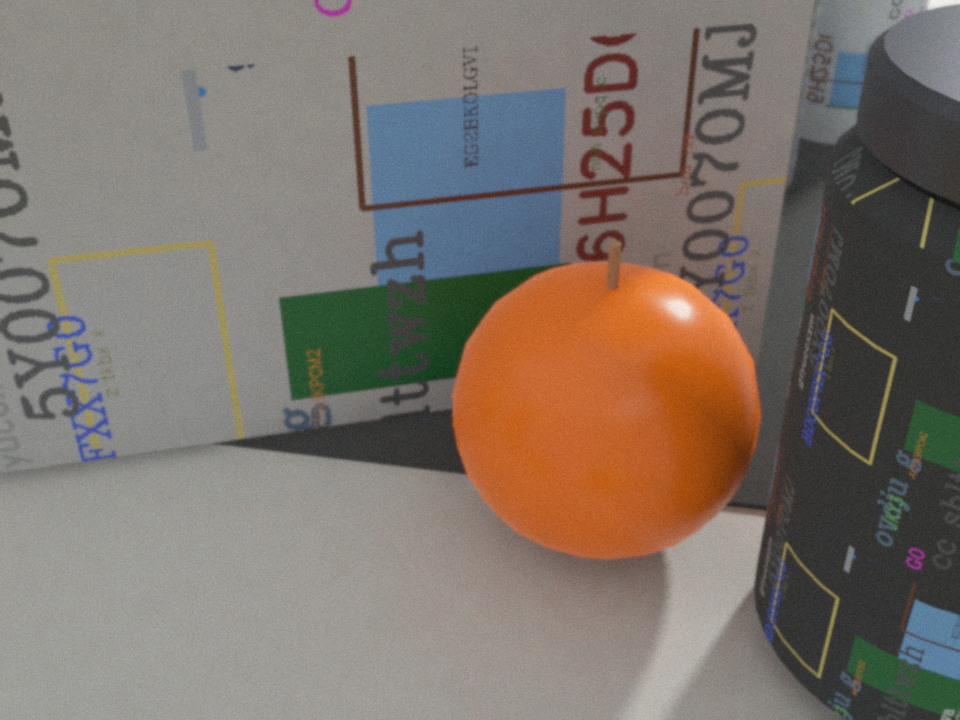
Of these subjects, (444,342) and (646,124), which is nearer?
(646,124)

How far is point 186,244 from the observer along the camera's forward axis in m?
0.259

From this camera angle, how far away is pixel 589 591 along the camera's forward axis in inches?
9.81

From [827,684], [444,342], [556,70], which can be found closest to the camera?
[827,684]

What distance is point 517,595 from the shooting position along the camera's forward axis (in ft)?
0.815

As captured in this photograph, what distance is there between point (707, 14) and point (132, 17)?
12.7 cm

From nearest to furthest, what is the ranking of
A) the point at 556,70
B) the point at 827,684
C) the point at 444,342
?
the point at 827,684 → the point at 556,70 → the point at 444,342

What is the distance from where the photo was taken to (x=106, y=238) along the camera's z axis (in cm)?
25.4

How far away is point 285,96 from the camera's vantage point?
0.246 meters

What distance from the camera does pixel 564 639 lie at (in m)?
0.238

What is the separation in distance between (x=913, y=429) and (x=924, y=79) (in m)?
0.053

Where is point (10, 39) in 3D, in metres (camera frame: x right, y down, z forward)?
(-0.095, -0.065, 0.226)

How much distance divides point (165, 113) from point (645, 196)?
0.382 ft

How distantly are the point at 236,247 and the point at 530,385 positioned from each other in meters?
0.084

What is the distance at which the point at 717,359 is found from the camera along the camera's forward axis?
227mm

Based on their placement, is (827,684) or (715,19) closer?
(827,684)

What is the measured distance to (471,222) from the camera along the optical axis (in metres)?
0.273

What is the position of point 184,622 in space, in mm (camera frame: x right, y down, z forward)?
(-64, 57, 242)

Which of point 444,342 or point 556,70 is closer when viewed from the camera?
point 556,70

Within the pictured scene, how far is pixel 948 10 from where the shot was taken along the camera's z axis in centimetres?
18.9

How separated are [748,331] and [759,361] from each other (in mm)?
14

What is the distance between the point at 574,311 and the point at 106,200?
107 millimetres

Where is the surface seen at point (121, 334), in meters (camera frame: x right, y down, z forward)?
(-0.086, -0.006, 0.268)
